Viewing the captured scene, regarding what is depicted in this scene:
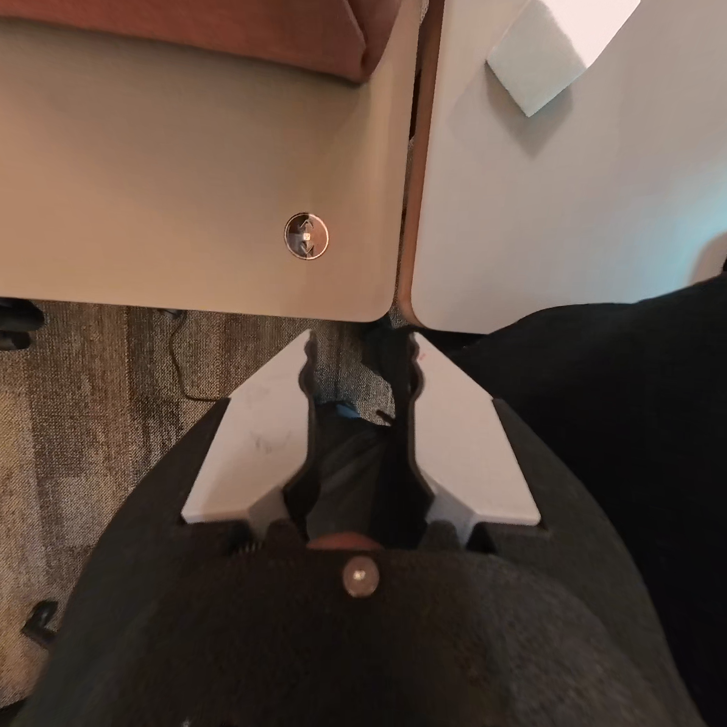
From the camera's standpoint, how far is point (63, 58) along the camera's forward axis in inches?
7.59

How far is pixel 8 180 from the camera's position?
19.8 cm

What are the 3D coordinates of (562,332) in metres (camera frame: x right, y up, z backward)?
(0.130, 0.020, -0.199)

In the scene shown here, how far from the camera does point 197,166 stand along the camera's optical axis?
217 millimetres

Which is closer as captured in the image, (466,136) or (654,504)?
(654,504)

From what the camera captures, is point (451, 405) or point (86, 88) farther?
point (86, 88)

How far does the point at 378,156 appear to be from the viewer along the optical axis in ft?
0.78

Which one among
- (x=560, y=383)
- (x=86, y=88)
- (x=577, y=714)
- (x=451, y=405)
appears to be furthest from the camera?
(x=86, y=88)

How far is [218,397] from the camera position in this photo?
973 mm

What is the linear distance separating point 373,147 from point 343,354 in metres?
0.81

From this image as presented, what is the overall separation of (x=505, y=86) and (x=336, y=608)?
0.30 meters

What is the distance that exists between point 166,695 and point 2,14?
12.80 inches

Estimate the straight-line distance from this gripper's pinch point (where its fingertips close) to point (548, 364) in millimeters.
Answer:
117

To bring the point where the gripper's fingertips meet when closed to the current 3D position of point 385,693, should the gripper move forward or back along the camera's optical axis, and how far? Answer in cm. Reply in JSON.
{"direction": "back", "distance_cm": 11.3}

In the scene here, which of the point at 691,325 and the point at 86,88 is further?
the point at 86,88

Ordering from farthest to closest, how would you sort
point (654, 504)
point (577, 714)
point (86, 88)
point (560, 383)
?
point (86, 88) > point (560, 383) > point (654, 504) > point (577, 714)

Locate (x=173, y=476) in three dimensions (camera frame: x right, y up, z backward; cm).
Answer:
(-4.4, -2.6, -7.0)

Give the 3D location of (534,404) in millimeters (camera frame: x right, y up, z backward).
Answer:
(98, -24, -174)

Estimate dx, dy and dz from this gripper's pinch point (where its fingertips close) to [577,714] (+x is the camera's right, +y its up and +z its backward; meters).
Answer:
(0.027, -0.058, 0.115)

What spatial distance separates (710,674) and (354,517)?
20.7 cm

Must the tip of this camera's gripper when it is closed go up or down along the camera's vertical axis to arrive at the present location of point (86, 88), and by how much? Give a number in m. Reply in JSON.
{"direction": "up", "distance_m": 0.163}

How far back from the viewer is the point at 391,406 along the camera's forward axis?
1.10 metres

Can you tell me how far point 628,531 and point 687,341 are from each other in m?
0.08

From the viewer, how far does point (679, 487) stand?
4.36 inches

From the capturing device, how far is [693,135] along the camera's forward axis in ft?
0.82

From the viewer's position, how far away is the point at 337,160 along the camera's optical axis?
0.23 meters

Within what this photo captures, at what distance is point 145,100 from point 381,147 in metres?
0.16
